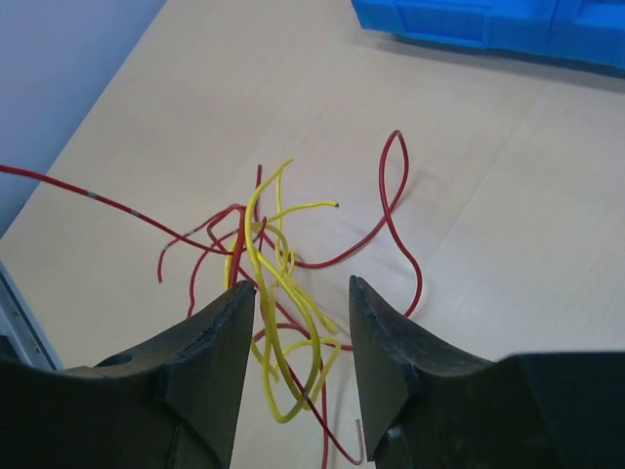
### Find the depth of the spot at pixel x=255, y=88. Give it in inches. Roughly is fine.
16

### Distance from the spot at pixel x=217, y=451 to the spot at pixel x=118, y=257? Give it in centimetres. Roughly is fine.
38

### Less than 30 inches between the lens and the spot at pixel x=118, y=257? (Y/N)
Y

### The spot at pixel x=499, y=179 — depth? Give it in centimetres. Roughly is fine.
27

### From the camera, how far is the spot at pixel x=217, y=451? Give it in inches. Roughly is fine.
3

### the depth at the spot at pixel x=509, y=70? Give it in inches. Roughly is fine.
12

